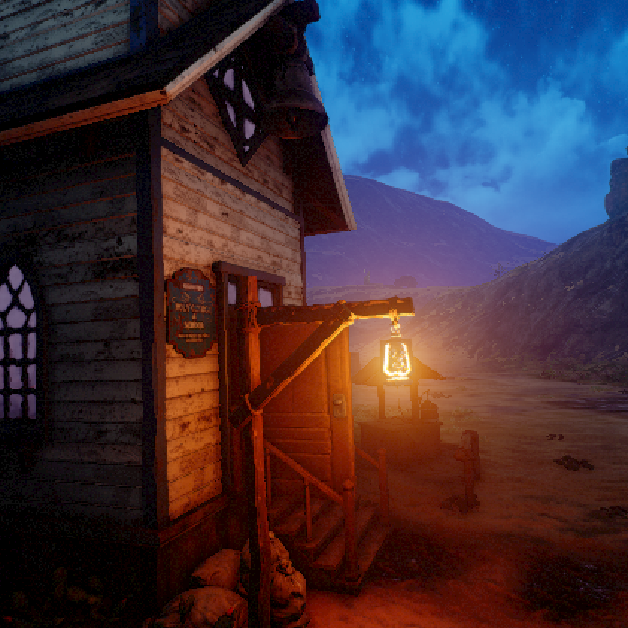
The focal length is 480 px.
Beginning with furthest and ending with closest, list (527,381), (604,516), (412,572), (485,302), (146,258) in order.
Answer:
(485,302) → (527,381) → (604,516) → (412,572) → (146,258)

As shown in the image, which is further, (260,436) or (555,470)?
(555,470)

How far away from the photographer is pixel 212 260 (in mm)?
5946

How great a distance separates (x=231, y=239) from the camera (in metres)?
6.41

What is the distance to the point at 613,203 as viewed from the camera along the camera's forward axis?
56462mm

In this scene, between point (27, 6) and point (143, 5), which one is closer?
point (143, 5)

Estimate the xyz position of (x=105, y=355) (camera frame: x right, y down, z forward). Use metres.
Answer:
(-2.19, 0.44, 5.10)

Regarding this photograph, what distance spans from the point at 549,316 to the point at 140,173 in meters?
40.4

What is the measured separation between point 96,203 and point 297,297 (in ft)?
12.6

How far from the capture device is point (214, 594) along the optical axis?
186 inches

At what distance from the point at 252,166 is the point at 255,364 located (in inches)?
154

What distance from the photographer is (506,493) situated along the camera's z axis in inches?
321

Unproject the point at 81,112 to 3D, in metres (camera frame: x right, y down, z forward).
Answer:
(-2.07, -1.80, 4.32)

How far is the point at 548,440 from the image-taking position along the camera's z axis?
11859mm

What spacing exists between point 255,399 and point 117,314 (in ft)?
6.23

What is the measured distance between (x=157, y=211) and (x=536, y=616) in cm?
553

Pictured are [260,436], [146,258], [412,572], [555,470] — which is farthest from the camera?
[555,470]

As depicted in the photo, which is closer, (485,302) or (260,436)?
(260,436)

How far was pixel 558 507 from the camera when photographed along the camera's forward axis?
7.30 meters

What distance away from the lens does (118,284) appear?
5085 millimetres

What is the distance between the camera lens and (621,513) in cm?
696

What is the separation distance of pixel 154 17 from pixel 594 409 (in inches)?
672

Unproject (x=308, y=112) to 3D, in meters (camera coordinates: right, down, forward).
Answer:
(-0.08, -2.93, 6.92)
